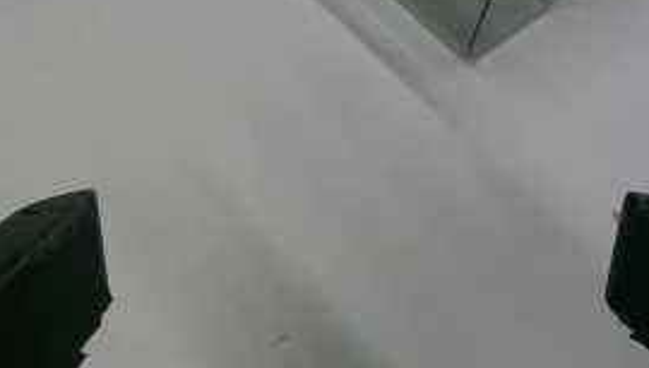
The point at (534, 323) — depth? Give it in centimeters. 16.8 cm.
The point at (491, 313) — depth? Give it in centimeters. 16.9 cm.
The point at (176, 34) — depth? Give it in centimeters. 21.4 cm.
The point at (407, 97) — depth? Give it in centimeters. 20.1 cm.
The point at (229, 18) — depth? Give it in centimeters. 21.7 cm.
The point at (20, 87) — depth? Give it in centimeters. 20.3 cm.
